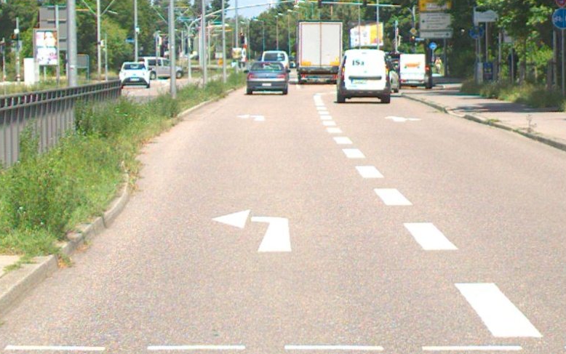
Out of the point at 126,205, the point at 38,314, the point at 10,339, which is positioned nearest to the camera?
the point at 10,339

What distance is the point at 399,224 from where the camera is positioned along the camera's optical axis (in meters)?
22.3

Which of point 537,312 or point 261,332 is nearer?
point 261,332

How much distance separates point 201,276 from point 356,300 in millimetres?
2031

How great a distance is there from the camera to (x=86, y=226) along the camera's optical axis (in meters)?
18.8

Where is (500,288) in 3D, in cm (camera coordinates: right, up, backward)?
(140, -72, -1603)

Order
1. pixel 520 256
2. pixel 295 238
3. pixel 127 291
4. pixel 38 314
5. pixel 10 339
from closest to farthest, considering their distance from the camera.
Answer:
pixel 10 339 < pixel 38 314 < pixel 127 291 < pixel 520 256 < pixel 295 238

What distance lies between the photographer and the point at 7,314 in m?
13.7

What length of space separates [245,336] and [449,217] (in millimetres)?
10062

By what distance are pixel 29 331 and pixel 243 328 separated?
1.17 m

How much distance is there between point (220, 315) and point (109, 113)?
2345 cm

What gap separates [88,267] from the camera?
57.7 ft

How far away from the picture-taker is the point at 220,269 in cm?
1769

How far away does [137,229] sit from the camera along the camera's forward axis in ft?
70.9

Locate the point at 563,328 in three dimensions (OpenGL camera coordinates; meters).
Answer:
(1.56, -0.84, -13.83)

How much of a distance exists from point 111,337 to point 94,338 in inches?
3.6

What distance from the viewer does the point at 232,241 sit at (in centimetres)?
2004

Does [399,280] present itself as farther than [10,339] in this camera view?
Yes

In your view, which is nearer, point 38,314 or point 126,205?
point 38,314

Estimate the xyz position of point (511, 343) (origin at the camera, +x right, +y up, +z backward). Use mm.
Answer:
(1192, -864, -13023)

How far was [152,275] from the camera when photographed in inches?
672

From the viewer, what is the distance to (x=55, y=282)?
1594 cm

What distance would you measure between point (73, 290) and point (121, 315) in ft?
4.97
